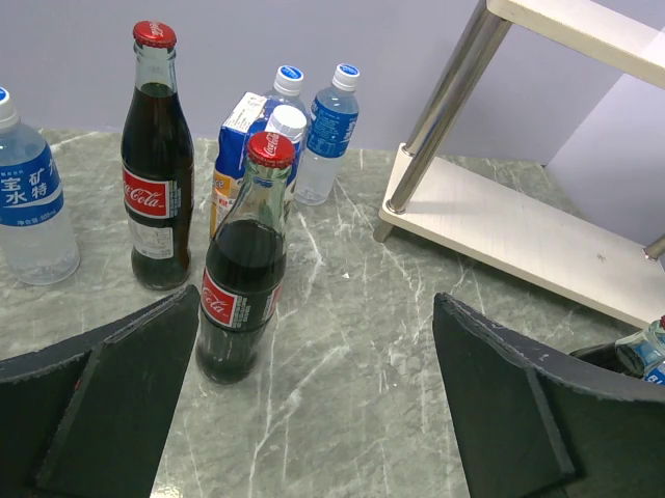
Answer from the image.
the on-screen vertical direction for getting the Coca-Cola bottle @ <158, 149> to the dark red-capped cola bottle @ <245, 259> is down
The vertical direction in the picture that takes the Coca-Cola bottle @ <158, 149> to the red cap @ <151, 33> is up.
